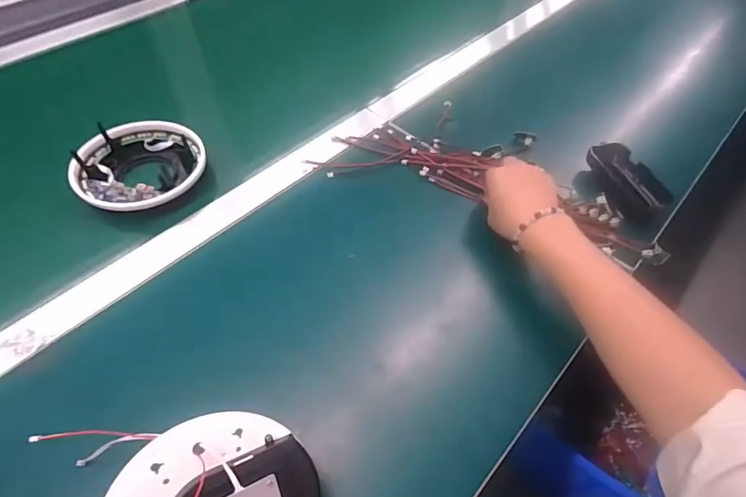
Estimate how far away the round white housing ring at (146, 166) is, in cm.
45.7
